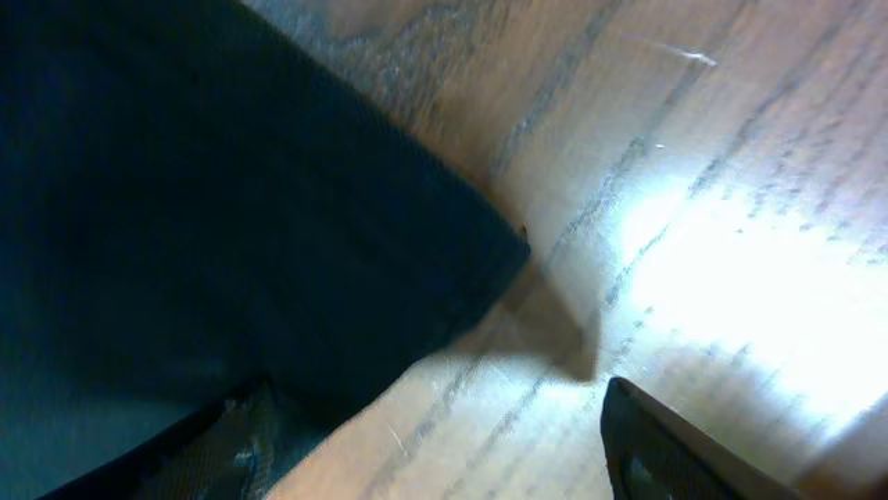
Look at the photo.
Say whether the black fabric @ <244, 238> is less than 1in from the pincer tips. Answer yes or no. no
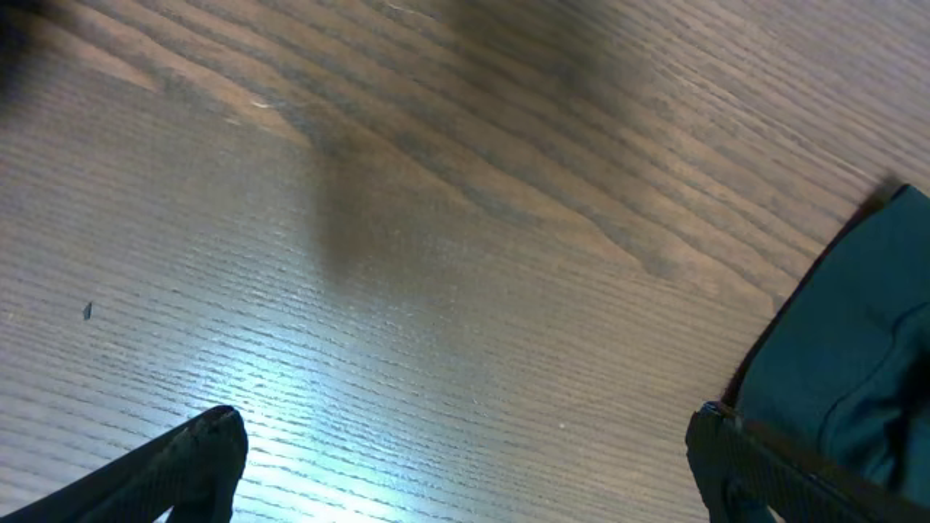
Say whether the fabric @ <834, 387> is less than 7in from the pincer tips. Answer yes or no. no
